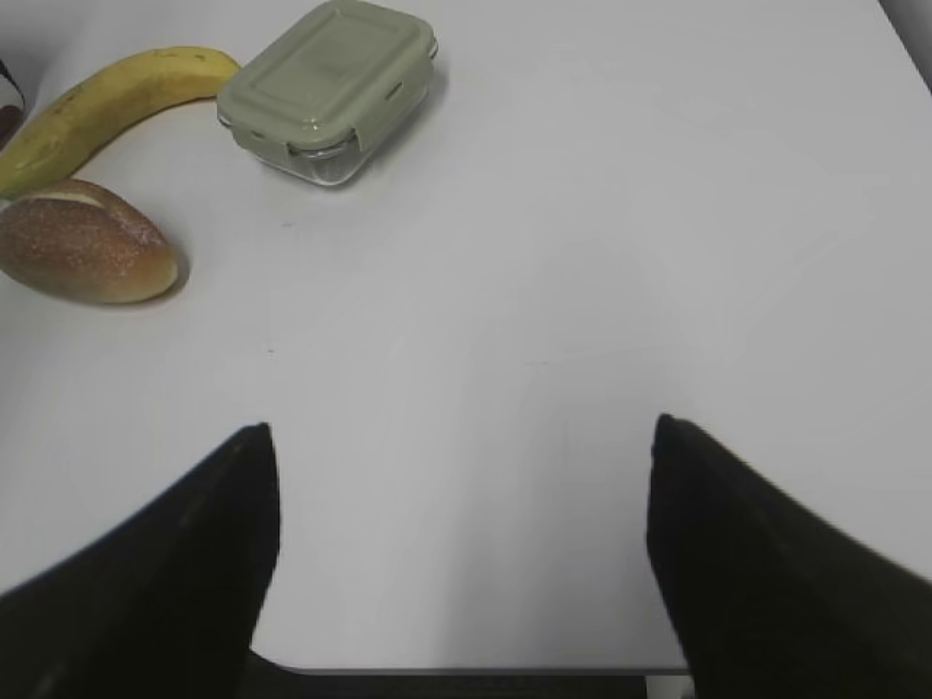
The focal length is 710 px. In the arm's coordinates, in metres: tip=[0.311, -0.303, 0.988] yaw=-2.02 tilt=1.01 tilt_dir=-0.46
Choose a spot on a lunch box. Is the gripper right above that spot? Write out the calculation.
Lunch box: at (329, 88)
Where the gripper would land: (450, 668)
Offset right in the image ≈ -0.074 m
Offset up in the image ≈ 0.327 m
Image right, in the arm's axes = (cos(yaw), sin(yaw)) = (cos(-2.02), sin(-2.02)) = (-0.434, -0.901)
Image up, in the arm's axes = (-sin(yaw), cos(yaw)) = (0.901, -0.434)
Move = offset right * image right + offset up * image up = -0.074 * (-0.434, -0.901) + 0.327 * (0.901, -0.434) = (0.327, -0.075) m
Goal = tip + move = (0.311, -0.303) + (0.327, -0.075) = (0.638, -0.378) m
Length of the move = sqrt(0.327^2 + (-0.075)^2) = 0.335 m
Lined up (within 0.02 m)? 0.335 >= 0.02, so no
